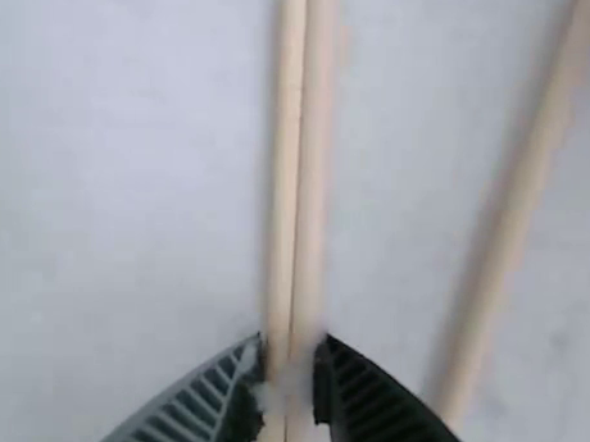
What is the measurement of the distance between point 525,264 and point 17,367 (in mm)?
133

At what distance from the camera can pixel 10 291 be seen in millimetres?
148

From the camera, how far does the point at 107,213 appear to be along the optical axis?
142 millimetres

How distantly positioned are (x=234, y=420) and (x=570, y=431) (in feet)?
0.315

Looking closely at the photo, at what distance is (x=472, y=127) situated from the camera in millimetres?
134

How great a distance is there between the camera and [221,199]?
140 millimetres

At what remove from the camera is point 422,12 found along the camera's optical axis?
0.128 m

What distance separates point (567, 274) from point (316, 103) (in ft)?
0.239

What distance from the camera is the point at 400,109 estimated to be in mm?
133

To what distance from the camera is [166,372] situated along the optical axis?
0.153 m

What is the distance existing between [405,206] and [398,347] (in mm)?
37

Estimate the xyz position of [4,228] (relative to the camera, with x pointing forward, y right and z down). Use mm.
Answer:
(143, -71, 2)

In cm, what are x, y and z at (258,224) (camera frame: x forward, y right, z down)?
(14.2, -0.9, 0.1)

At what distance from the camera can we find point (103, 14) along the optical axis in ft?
0.426

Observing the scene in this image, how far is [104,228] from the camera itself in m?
0.143

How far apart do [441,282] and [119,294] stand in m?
0.081

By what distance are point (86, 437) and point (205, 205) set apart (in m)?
0.075

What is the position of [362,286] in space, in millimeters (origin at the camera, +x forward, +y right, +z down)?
(145, 17, 16)
